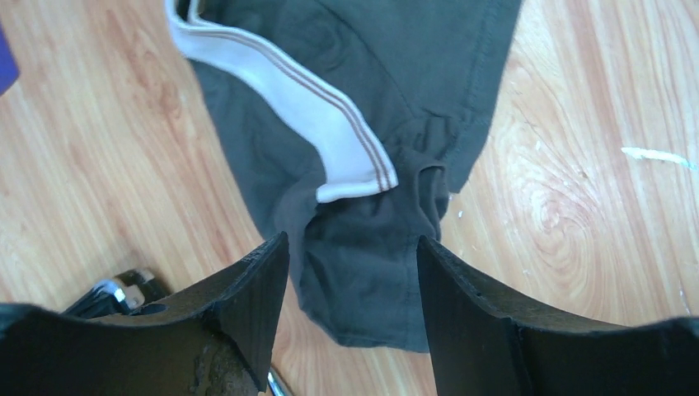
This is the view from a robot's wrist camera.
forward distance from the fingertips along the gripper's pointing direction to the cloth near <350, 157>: 0.065 metres
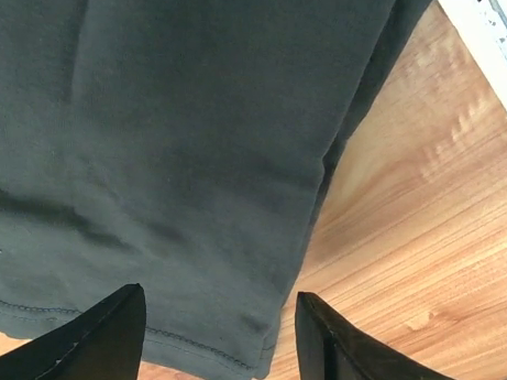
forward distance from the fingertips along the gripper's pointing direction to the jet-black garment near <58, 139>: 0.018 metres
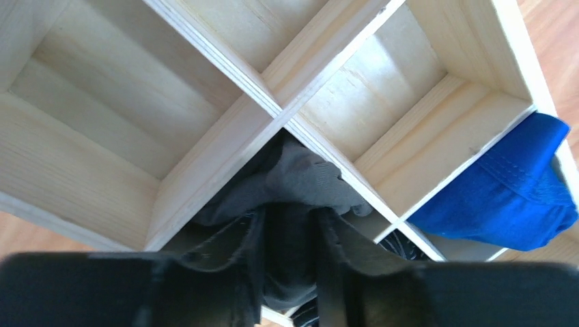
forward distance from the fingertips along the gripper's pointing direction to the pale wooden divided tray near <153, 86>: 0.028 metres
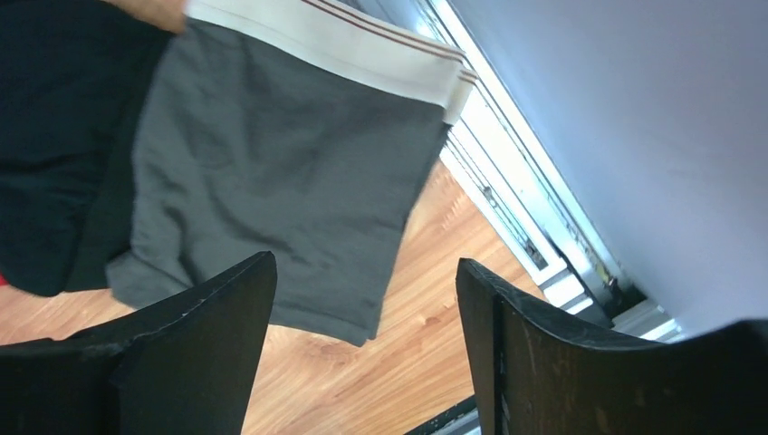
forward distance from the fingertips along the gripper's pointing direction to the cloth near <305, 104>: 0.105 metres
